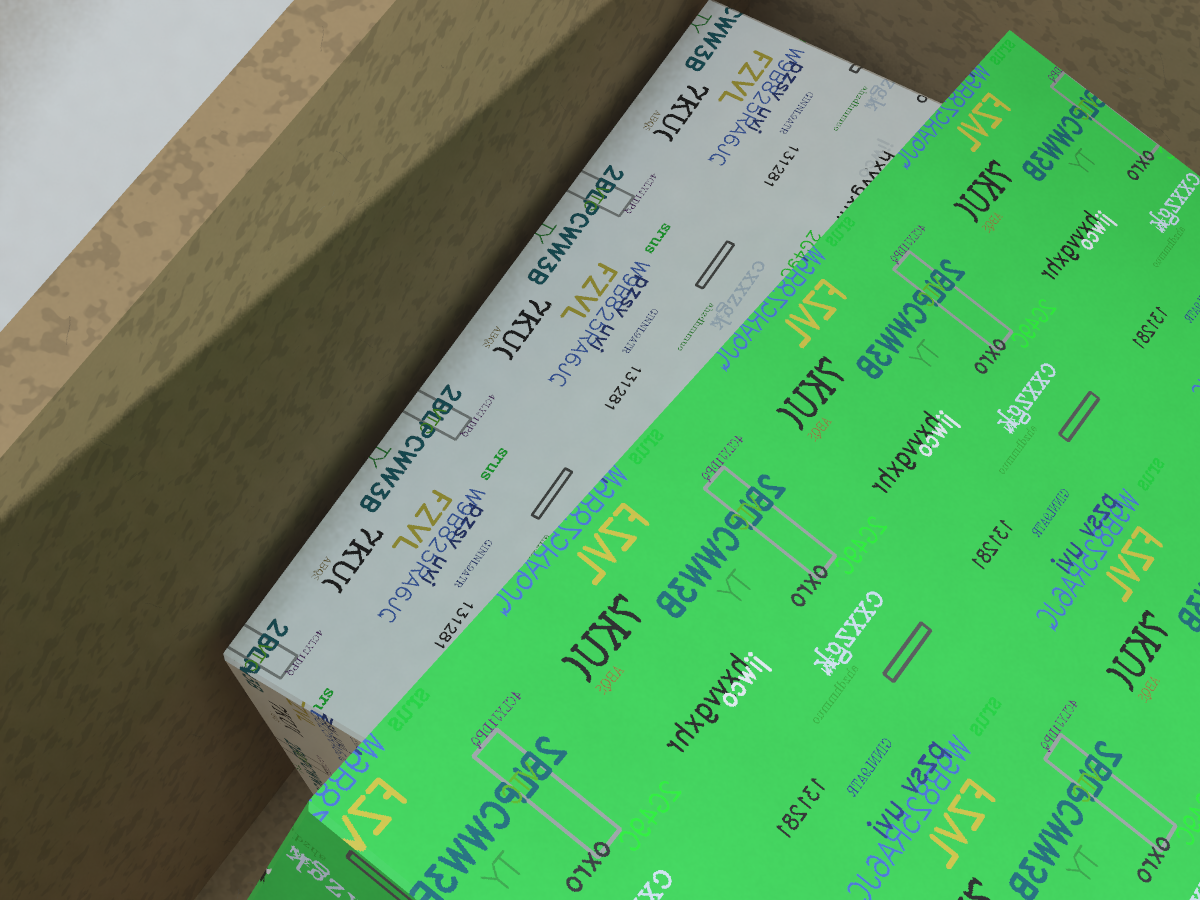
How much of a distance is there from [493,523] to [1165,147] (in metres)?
0.15

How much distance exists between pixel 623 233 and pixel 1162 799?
0.609 feet

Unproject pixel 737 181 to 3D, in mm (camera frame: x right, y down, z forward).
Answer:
(27, -52, 551)

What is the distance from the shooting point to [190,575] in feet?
1.63

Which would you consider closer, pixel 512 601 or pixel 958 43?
pixel 512 601

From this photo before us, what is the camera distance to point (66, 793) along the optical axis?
501mm

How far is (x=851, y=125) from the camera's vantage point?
0.55 meters

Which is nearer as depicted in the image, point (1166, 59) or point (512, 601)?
point (512, 601)

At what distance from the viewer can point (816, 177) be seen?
1.800 ft

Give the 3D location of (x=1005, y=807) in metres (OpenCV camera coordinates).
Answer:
(0.056, 0.050, 0.395)

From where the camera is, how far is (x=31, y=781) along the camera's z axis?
484 millimetres

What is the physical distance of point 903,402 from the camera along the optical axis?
433mm

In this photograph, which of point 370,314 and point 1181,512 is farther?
point 370,314

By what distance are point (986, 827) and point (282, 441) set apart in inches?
6.47

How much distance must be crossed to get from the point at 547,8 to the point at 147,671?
13.7 centimetres

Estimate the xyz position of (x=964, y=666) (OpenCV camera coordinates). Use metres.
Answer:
(0.052, 0.031, 0.407)

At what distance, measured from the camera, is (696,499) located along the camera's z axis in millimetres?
406

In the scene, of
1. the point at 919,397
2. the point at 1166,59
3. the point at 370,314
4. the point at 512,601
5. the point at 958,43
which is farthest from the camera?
the point at 958,43

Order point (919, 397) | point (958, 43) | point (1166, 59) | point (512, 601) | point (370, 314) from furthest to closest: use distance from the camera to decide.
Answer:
point (958, 43), point (1166, 59), point (370, 314), point (919, 397), point (512, 601)

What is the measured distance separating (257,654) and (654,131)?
0.13 meters

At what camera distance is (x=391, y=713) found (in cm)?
36.6

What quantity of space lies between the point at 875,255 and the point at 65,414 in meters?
0.13

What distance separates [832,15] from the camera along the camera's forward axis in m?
0.59
